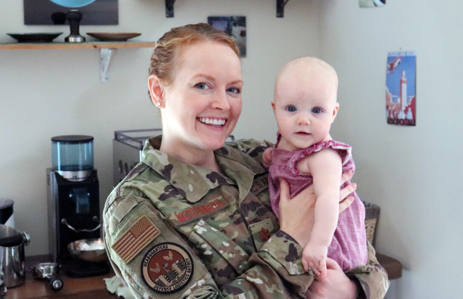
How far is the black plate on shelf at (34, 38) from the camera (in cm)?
258.6
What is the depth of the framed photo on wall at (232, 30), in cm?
310.5
